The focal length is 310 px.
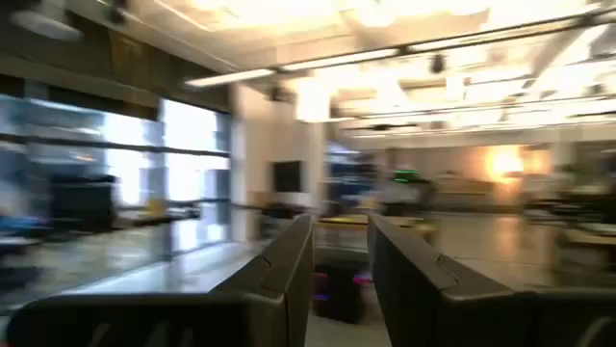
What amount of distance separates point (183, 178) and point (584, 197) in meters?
4.947

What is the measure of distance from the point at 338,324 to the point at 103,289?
8.894 ft

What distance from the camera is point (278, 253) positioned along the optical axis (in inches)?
2.90

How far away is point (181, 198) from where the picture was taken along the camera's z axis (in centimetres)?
441.7

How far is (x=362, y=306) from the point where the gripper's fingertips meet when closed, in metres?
2.797

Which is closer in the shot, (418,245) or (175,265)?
(418,245)

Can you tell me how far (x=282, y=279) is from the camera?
63 mm

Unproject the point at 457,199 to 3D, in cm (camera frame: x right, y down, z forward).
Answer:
(217.4, 37.0, 471.2)

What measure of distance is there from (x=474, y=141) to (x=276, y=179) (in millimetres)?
3083

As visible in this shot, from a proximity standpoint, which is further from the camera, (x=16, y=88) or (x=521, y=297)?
(x=16, y=88)

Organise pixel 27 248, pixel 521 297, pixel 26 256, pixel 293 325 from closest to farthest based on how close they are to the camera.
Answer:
pixel 521 297
pixel 293 325
pixel 27 248
pixel 26 256

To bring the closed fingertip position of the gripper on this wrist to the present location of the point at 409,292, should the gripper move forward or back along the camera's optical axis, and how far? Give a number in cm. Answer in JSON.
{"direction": "back", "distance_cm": 3.8}

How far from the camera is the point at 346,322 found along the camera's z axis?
254.3 centimetres

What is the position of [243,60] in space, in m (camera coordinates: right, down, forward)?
(-0.942, -1.539, 4.204)

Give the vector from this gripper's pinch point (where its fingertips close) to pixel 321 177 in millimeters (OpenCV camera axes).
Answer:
(118, 34, 4827)

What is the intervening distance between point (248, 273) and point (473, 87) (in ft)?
16.598

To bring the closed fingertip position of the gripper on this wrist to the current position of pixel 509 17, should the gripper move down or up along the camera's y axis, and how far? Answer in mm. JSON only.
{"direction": "up", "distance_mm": 1520}

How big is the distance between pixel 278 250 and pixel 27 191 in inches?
165.24

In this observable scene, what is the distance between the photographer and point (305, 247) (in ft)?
0.259

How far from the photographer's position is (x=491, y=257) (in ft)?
12.402

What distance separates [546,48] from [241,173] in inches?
166.32

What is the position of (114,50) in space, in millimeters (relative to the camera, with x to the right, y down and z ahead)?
(-2343, -1450, 3625)

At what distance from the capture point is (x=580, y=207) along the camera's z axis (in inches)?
136.11

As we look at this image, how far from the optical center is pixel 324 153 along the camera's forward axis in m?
5.090

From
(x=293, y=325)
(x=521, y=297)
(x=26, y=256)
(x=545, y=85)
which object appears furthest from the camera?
(x=545, y=85)

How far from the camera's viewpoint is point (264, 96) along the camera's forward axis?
513.5cm

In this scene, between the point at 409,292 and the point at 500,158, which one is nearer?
the point at 409,292
